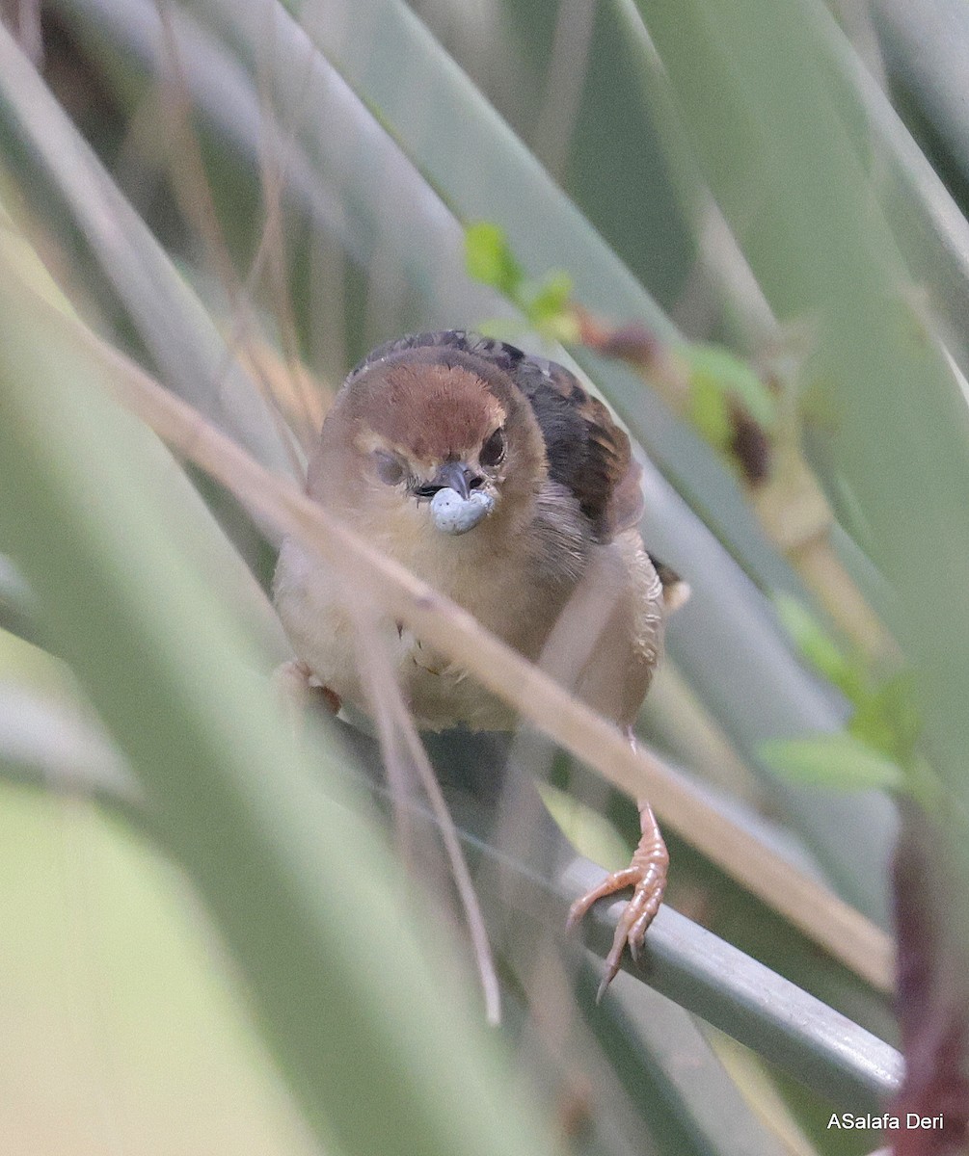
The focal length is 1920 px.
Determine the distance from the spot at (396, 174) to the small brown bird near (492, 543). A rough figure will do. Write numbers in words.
four centimetres
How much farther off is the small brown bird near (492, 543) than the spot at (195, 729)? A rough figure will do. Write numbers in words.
nine centimetres
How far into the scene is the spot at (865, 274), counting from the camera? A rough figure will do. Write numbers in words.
ten centimetres
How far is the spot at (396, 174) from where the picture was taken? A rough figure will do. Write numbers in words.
sixteen centimetres
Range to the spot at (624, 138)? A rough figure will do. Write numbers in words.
sixteen centimetres
